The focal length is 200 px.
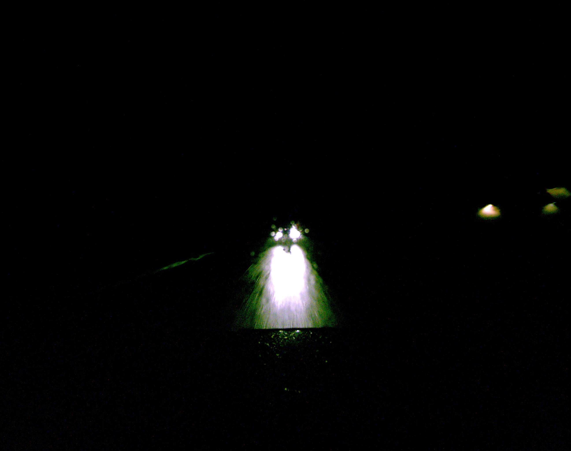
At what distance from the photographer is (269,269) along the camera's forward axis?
790cm

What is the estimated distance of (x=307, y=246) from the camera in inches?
639

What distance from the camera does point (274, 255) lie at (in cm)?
1151

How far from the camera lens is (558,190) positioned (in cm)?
6303

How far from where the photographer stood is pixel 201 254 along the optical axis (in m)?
12.0

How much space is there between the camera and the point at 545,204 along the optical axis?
47356 millimetres

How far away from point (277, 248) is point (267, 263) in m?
6.14

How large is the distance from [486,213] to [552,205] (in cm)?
1540

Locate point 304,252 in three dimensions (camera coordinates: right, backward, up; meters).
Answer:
(1.15, -12.77, -1.56)

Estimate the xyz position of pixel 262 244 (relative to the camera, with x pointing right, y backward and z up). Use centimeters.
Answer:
(-221, -1857, -159)

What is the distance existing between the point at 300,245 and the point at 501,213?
5882cm

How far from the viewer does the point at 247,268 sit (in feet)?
26.6

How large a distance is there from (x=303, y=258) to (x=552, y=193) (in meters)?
101

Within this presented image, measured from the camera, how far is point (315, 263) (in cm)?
886

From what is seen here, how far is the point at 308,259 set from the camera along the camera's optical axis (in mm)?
9737

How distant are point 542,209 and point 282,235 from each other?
67.5 meters

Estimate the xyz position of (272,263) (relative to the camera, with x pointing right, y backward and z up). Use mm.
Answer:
(-645, -9168, -1613)
